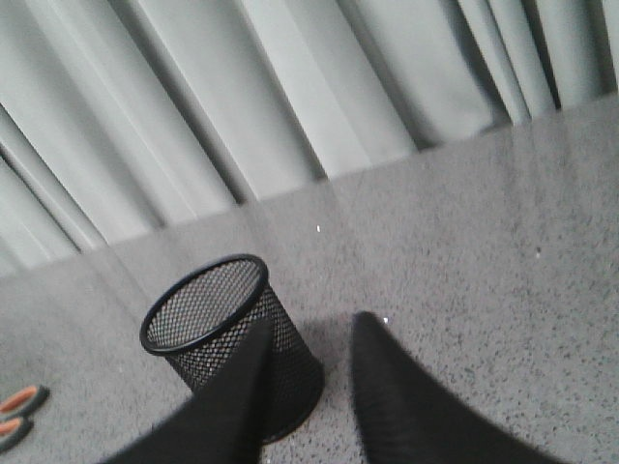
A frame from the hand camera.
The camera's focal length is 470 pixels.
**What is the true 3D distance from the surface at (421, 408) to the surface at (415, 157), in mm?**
543 millimetres.

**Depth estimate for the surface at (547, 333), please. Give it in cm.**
28.8 centimetres.

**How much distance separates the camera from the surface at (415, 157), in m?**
0.592 metres.

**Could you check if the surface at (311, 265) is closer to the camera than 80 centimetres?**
Yes.

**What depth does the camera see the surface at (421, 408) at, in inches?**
2.8 inches.

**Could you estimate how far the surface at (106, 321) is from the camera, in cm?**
56.6 centimetres.

